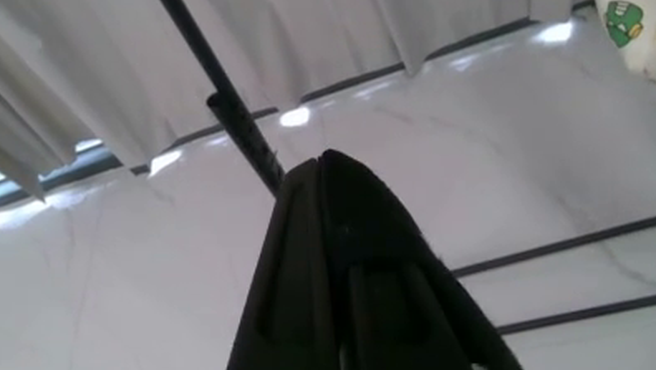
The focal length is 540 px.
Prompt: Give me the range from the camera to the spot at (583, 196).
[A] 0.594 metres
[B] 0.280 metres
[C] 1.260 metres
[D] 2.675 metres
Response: C

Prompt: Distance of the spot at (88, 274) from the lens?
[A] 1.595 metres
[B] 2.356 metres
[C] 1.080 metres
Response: A

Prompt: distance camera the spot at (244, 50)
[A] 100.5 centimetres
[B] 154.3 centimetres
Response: B

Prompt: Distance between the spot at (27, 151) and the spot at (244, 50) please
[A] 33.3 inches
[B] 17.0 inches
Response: A

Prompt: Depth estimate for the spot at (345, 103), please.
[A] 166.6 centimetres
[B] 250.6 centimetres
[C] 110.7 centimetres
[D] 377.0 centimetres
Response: A

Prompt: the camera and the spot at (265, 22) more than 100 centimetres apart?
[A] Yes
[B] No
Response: A

